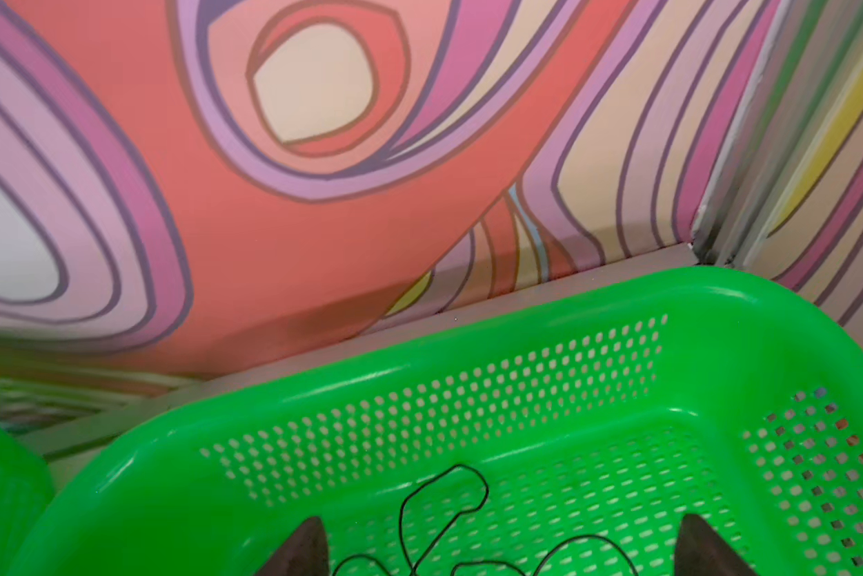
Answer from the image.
The forward offset of the green basket seen at (660, 396) from the gripper's fingertips along the approach axis is 16.8 cm.
The horizontal offset in the image from the tool tip to the green basket seen at (660, 396) is 10.0 cm right.
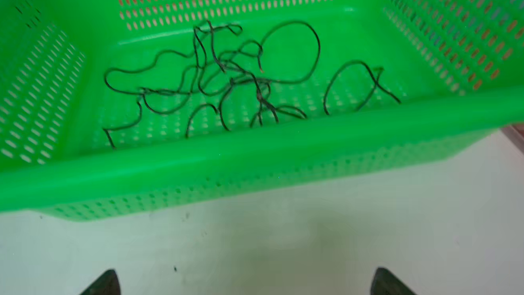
The forward offset of the green basket seen at (495, 37) from the gripper's fingertips along the approach axis is 13.1 cm.
The horizontal offset in the image from the tool tip to the green basket seen at (495, 37) is 17.3 cm right.
